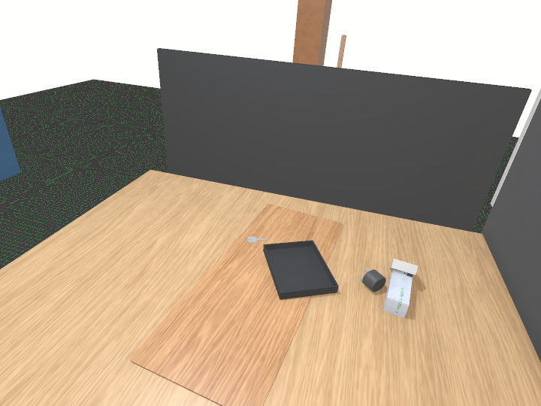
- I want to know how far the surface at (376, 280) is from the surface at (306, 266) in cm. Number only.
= 17.3
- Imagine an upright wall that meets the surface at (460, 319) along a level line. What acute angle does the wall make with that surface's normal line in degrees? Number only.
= 0
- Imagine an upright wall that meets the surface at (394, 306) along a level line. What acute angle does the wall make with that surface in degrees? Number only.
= 0
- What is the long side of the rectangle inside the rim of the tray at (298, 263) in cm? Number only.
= 17.5
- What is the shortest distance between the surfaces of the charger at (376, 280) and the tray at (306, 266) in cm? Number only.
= 6.8
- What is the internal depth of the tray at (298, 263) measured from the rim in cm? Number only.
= 1.8
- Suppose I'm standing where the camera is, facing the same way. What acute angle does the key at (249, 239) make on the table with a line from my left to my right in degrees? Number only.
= 7
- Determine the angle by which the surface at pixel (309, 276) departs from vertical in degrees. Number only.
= 90
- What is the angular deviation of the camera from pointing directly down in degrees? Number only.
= 60
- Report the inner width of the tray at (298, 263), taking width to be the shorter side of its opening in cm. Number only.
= 13.3
